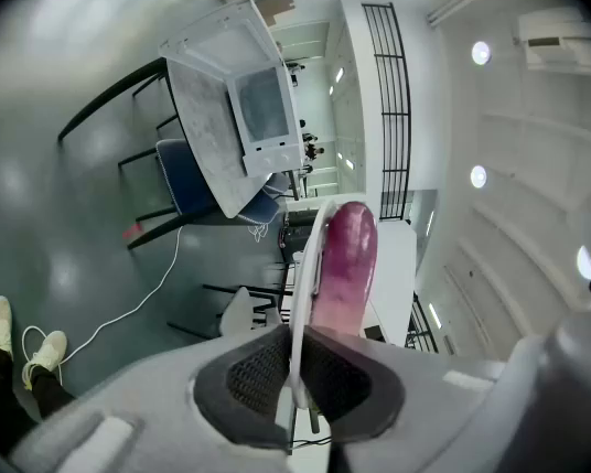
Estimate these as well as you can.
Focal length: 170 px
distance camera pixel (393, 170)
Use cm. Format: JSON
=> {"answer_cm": 416.0}
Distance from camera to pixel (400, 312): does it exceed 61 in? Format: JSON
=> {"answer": true}
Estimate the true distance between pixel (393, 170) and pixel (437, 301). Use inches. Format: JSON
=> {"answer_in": 206.8}
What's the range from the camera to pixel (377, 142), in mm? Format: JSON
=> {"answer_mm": 3779}
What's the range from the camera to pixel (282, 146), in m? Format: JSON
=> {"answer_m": 0.638}
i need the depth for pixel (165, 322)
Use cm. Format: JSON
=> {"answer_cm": 86.7}
